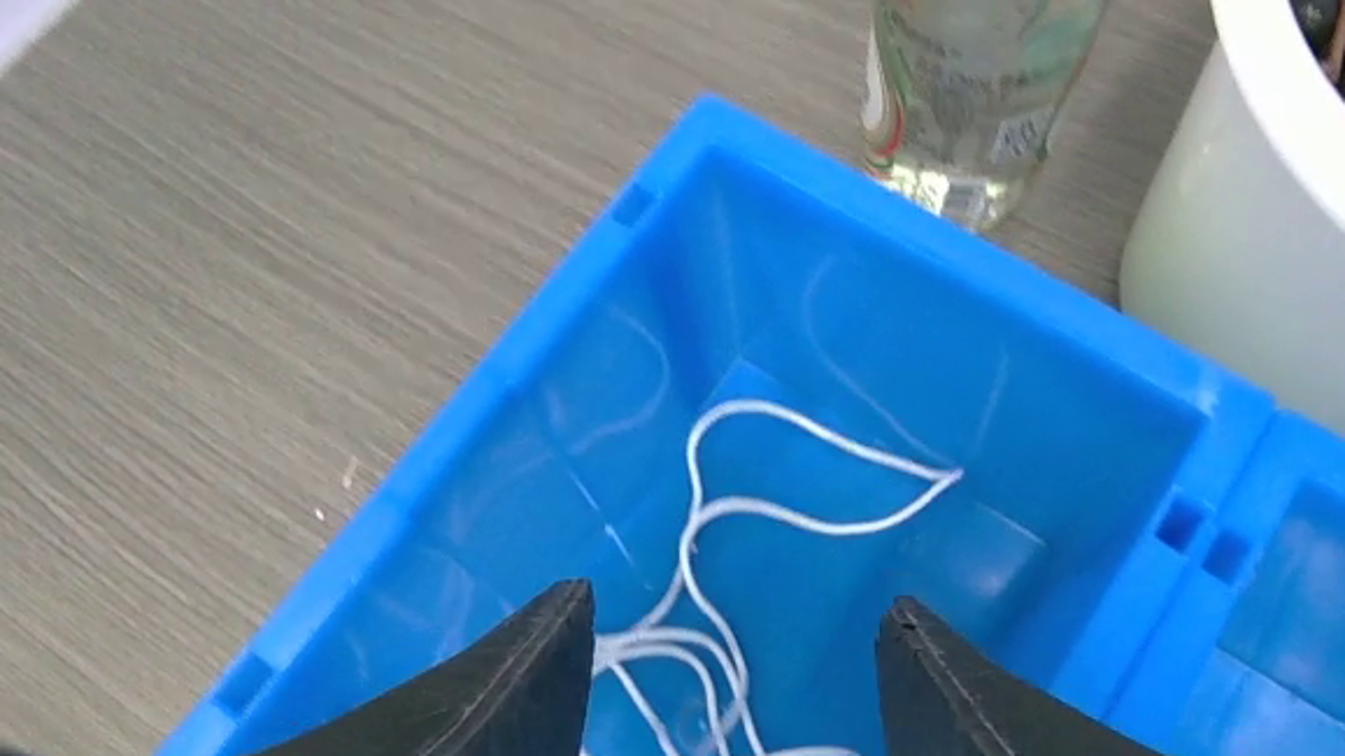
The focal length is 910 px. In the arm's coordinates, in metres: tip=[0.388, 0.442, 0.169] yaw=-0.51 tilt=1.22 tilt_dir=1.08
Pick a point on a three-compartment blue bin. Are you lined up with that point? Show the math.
Three-compartment blue bin: at (1129, 531)
Spot straight below the gripper: (762, 712)
Error right in the image ~ 0.085 m
Error up in the image ~ 0.029 m
Image right, in the arm's axes = (cos(yaw), sin(yaw)) = (cos(-0.51), sin(-0.51)) = (0.873, -0.488)
Image up, in the arm's axes = (-sin(yaw), cos(yaw)) = (0.488, 0.873)
Move = error right * image right + error up * image up = 0.085 * (0.873, -0.488) + 0.029 * (0.488, 0.873) = (0.088, -0.016) m
Goal = tip + move = (0.388, 0.442) + (0.088, -0.016) = (0.476, 0.426) m
Distance to move = sqrt(0.088**2 + (-0.016)**2) = 0.089 m
Lined up (within 0.02 m)? 0.089 >= 0.02, so no
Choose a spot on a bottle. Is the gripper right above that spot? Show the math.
Bottle: at (985, 26)
Spot straight below the gripper: (762, 712)
Error right in the image ~ 0.063 m
Error up in the image ~ 0.167 m
Image right, in the arm's axes = (cos(yaw), sin(yaw)) = (cos(-0.51), sin(-0.51)) = (0.873, -0.488)
Image up, in the arm's axes = (-sin(yaw), cos(yaw)) = (0.488, 0.873)
Move = error right * image right + error up * image up = 0.063 * (0.873, -0.488) + 0.167 * (0.488, 0.873) = (0.136, 0.115) m
Goal = tip + move = (0.388, 0.442) + (0.136, 0.115) = (0.524, 0.557) m
Distance to move = sqrt(0.136**2 + 0.115**2) = 0.178 m
Lined up (within 0.02 m)? 0.178 >= 0.02, so no
